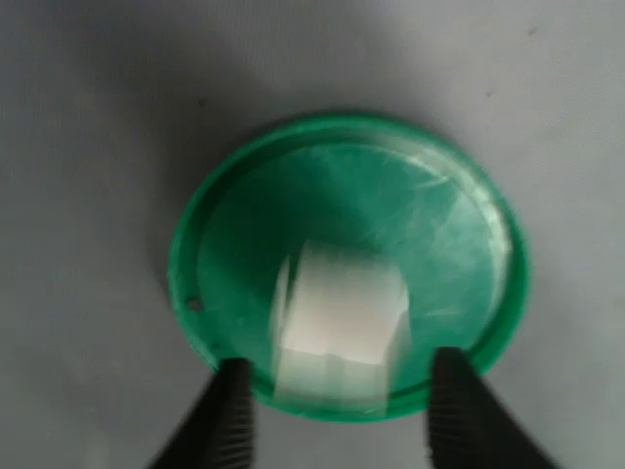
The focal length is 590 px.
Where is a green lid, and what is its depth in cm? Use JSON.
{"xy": [391, 187], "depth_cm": 13.3}
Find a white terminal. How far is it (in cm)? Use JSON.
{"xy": [343, 317], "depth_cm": 13.9}
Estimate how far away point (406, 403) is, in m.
0.162
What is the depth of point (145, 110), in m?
0.129
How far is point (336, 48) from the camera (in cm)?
12.3
